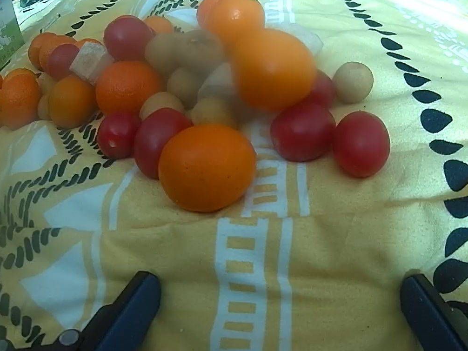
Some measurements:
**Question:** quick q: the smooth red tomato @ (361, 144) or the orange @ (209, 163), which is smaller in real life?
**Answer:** The smooth red tomato

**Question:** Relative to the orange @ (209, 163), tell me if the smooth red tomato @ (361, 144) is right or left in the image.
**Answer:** Right

